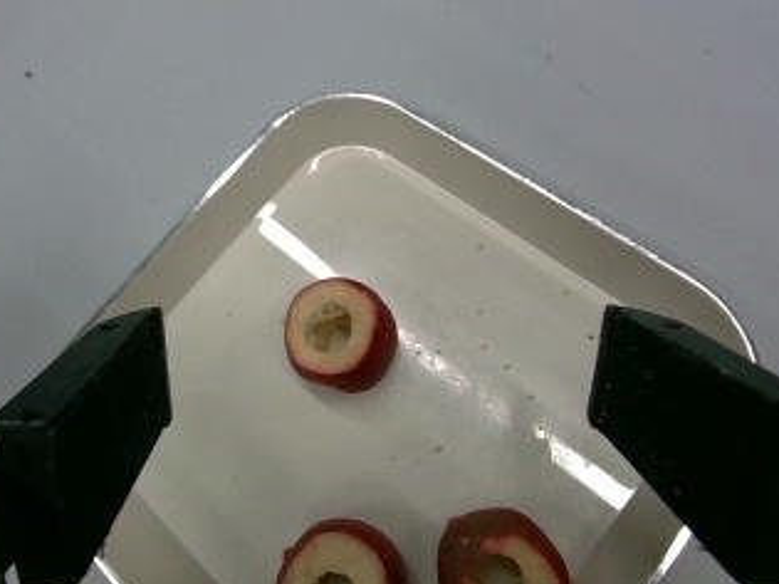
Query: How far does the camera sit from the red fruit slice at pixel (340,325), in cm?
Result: 14.6 cm from the camera.
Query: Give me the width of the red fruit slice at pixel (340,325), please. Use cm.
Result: Around 3.0 cm across.
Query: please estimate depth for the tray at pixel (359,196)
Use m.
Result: Its depth is about 0.174 m.
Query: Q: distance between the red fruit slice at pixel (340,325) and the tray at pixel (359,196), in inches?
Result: About 2.0 in, straight-line.
